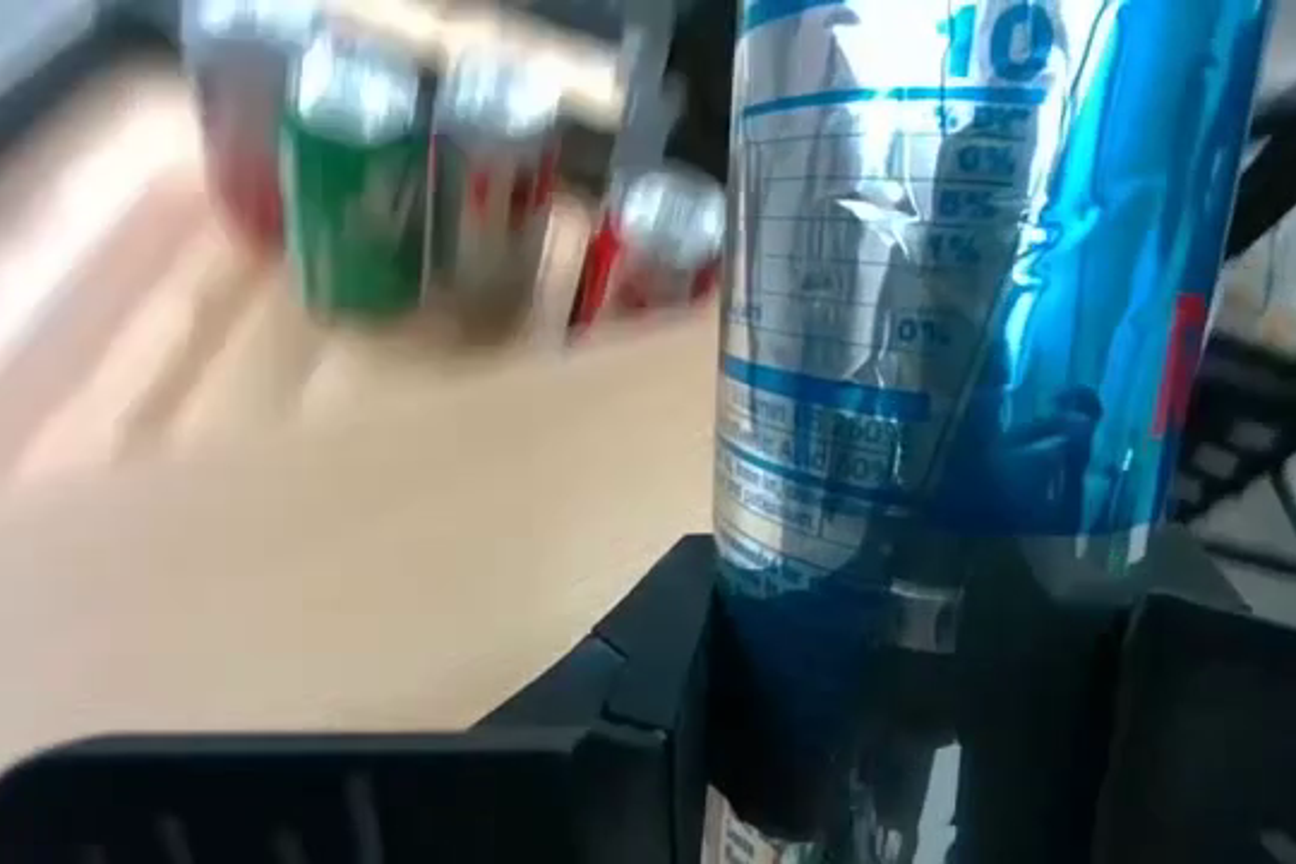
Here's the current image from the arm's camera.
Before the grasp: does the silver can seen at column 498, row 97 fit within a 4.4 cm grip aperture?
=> no
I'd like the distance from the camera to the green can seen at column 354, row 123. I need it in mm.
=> 331 mm
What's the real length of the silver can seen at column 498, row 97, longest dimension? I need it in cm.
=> 13 cm
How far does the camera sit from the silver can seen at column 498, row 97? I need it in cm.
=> 37 cm
